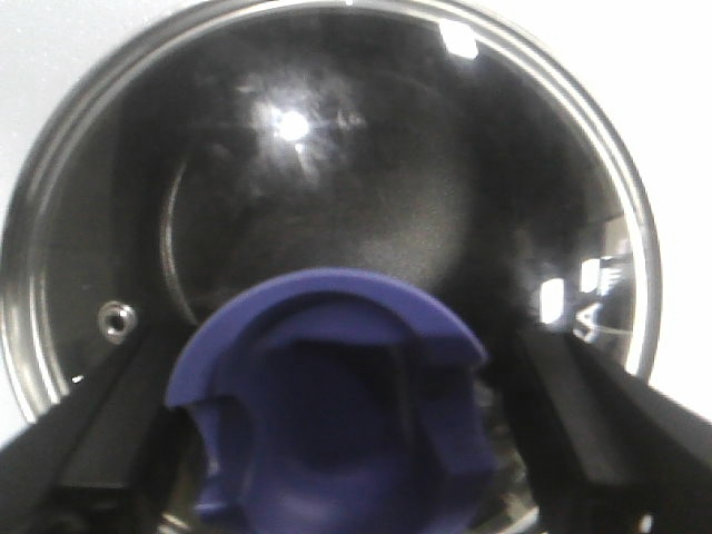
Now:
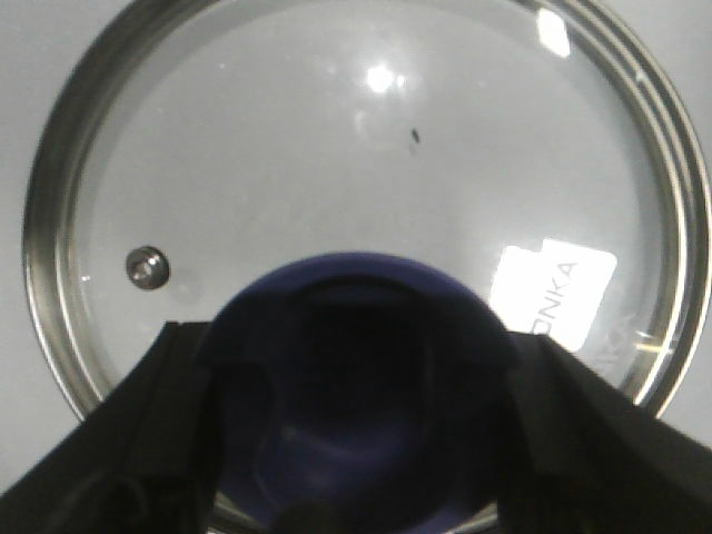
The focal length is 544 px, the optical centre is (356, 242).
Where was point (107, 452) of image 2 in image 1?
on the gripper
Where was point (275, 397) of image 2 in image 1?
moved
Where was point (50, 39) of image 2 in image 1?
out of view
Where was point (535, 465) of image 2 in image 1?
on the gripper
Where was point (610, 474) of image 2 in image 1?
on the gripper
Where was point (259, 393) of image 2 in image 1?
moved
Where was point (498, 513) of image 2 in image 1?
on the gripper
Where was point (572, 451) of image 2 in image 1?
on the gripper
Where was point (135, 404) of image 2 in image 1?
on the gripper
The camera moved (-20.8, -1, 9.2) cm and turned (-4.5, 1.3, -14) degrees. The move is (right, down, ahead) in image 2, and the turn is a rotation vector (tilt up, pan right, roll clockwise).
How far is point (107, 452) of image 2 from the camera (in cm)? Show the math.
Match in image 1: it moves with the camera, so can't triangulate
Depth by eye ≈ 7.6 cm
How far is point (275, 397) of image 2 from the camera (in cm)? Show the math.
Match in image 1: it moved, so can't triangulate
Depth by eye ≈ 9.4 cm
